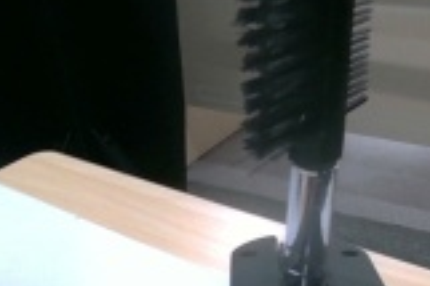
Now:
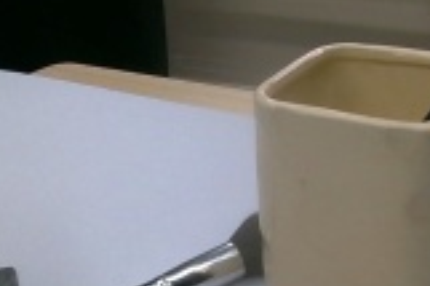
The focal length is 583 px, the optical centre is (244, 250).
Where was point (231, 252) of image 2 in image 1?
out of view
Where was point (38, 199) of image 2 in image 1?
out of view
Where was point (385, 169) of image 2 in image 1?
out of view
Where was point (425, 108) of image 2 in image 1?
out of view
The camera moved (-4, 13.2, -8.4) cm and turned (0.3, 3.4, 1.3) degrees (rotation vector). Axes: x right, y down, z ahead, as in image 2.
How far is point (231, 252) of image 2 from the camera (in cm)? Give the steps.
In image 1: out of view, so can't triangulate
Estimated depth ≈ 29.7 cm
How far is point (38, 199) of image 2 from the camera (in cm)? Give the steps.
In image 1: out of view, so can't triangulate
Estimated depth ≈ 39.7 cm
